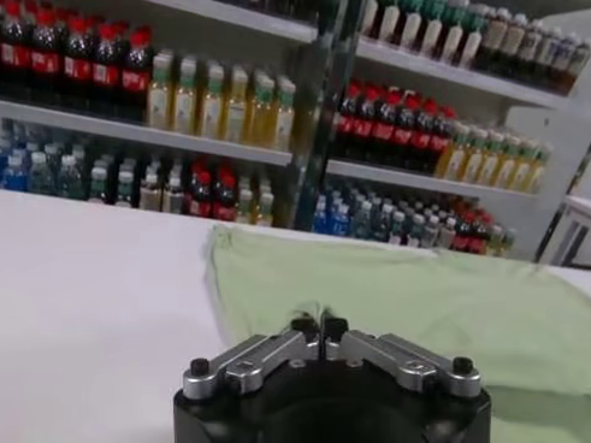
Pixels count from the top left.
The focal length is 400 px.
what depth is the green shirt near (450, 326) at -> ~42.4 cm
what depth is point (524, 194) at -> ~146.8 cm
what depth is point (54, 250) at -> ~36.5 cm
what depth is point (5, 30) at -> ~97.6 cm
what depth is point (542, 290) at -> ~54.4 cm
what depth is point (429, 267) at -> ~53.0 cm
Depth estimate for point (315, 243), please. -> ~51.1 cm
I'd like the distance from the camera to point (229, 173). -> ~127.3 cm
